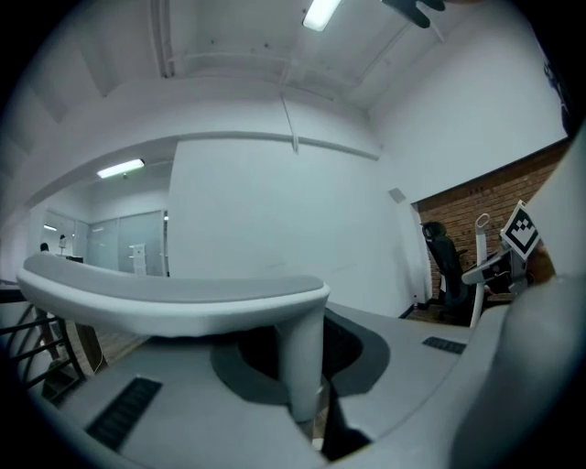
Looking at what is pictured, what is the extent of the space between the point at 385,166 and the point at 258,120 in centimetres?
168.3

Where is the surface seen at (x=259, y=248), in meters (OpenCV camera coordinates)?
(-0.235, 0.107, 0.922)

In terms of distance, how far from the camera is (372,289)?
3.872 feet

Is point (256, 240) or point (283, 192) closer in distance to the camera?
point (256, 240)

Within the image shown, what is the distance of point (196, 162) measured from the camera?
863mm

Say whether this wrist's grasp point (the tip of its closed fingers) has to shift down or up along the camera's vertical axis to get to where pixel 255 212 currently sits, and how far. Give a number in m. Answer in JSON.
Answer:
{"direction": "up", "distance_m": 0.197}

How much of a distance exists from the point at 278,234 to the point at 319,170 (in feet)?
2.407

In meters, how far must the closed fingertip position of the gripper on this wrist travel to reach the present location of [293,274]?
0.889

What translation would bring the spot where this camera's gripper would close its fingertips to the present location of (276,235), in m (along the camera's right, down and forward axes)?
(-0.136, -0.033, 0.867)

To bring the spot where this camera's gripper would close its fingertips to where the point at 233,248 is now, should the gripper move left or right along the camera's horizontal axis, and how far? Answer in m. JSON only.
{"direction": "left", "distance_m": 0.409}

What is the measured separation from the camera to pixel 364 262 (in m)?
1.205

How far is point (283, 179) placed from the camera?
1.081 meters

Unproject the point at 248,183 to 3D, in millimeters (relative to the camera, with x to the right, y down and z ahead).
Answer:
(-341, -372, 978)

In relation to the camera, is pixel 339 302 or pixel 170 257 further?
pixel 339 302

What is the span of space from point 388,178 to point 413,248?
3.217ft

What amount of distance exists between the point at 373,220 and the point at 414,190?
788mm

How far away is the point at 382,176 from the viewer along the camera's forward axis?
1.598 metres

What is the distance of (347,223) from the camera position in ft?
3.987

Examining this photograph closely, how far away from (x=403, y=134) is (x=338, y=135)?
3.248 feet

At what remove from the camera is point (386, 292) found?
1.245 m

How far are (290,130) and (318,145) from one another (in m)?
0.323

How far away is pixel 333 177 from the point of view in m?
1.271

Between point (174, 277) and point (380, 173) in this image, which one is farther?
point (380, 173)

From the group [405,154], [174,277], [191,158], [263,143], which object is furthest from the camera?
[405,154]

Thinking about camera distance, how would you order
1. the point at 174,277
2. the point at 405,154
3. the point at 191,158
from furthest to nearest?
the point at 405,154, the point at 191,158, the point at 174,277

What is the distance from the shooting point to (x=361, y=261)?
1.191 meters

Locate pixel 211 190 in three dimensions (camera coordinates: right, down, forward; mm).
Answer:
(-584, -307, 877)
